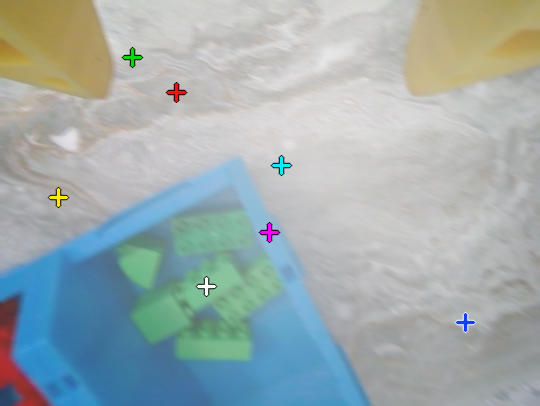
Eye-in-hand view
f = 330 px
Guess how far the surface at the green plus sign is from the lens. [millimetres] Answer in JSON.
{"value_mm": 255}

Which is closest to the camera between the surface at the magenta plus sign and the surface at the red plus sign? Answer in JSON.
{"value": "surface at the magenta plus sign"}

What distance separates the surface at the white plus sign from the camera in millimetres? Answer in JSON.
{"value_mm": 267}

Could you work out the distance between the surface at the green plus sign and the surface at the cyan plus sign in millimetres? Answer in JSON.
{"value_mm": 146}

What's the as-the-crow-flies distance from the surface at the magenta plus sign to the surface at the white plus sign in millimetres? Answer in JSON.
{"value_mm": 111}

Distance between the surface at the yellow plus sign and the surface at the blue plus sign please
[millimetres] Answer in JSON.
{"value_mm": 410}

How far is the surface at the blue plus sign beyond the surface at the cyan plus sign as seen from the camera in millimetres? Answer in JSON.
{"value_mm": 58}

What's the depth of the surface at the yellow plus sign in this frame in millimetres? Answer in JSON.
{"value_mm": 273}

